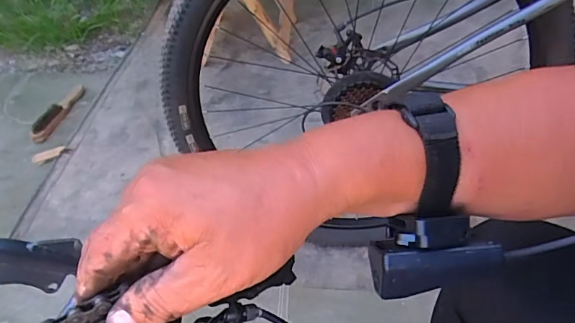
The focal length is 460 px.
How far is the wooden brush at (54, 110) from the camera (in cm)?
131.8
